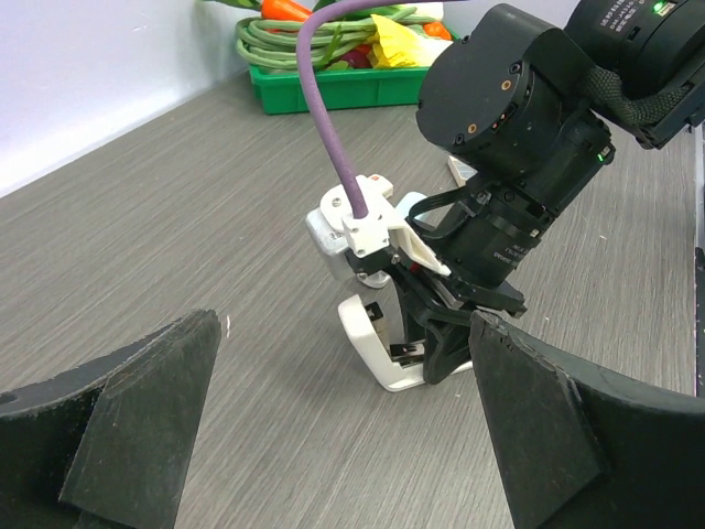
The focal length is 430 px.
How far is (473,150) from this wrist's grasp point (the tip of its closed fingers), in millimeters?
112

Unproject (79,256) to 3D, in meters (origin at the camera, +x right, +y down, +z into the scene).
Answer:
(-0.271, -0.010, 0.424)

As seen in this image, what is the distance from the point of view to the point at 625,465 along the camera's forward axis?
2.63 inches

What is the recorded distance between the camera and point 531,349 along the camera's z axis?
0.104 m

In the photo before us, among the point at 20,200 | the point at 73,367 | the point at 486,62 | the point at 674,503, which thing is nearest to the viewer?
the point at 674,503

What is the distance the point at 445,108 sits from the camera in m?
0.210

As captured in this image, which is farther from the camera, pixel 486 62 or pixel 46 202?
pixel 46 202

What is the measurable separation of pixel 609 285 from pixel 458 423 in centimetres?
23.4

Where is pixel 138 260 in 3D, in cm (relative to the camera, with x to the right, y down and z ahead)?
(-21.2, -0.6, 42.4)

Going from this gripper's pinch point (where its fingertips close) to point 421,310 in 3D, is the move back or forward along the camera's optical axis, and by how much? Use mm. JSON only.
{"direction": "forward", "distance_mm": 99}

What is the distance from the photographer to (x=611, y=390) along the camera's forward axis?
7.9 cm

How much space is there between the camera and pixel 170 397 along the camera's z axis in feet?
0.356

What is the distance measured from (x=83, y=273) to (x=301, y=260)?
0.208 meters

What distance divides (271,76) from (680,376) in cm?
57.4

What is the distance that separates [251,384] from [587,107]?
29.4cm

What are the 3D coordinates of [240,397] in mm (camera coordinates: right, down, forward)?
(-87, 101, 333)

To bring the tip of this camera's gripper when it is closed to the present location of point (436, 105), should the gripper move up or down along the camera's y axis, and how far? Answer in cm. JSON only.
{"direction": "up", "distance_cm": 9.8}

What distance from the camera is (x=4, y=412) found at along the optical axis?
6.3 centimetres

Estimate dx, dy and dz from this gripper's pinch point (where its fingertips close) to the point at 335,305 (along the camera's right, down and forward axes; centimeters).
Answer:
(-1.3, 1.8, 25.2)

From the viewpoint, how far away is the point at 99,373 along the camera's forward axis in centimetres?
8.8

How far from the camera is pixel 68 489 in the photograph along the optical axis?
0.229 feet

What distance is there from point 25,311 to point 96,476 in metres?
0.383

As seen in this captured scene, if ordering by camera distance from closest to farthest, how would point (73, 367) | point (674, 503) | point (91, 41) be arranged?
1. point (674, 503)
2. point (73, 367)
3. point (91, 41)

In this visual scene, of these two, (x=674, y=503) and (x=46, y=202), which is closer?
(x=674, y=503)

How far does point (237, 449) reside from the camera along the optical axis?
1.004 feet

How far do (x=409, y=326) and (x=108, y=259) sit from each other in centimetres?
30.3

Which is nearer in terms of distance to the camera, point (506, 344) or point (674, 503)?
point (674, 503)
